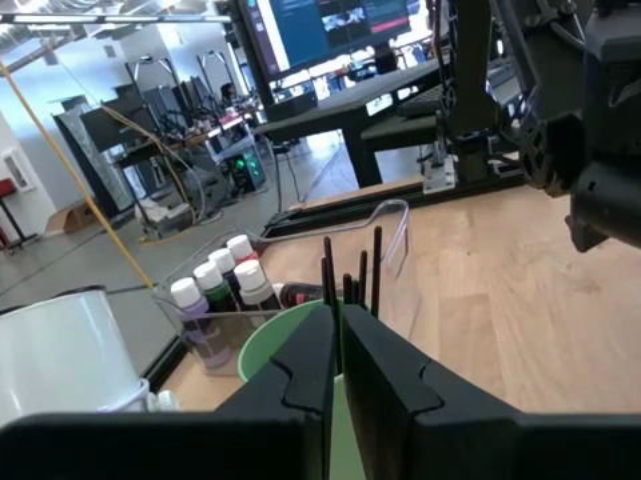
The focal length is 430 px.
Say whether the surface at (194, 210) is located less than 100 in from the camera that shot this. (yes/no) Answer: No
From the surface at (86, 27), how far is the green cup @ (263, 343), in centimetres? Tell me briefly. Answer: The distance separating the surface at (86, 27) and the green cup @ (263, 343) is roughly 598.3 cm.
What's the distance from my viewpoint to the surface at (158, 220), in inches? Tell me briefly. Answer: Relative to the camera, the surface at (158, 220) sits at a depth of 178.3 in.
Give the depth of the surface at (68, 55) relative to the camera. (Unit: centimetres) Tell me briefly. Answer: The camera is separated from the surface at (68, 55) by 491.2 cm.
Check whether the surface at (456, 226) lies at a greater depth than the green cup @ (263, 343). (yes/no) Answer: Yes
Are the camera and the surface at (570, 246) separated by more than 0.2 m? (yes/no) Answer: Yes
